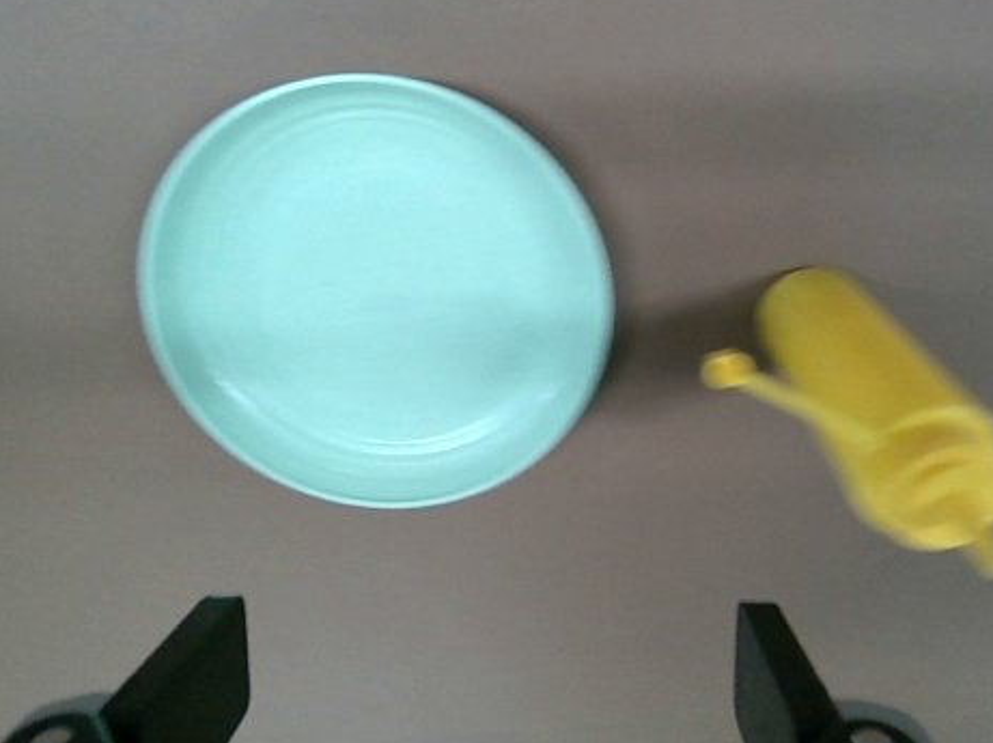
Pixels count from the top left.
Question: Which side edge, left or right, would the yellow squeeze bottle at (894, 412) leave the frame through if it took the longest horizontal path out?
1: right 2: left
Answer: 2

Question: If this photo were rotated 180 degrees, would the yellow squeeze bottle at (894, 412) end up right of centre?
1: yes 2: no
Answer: 2

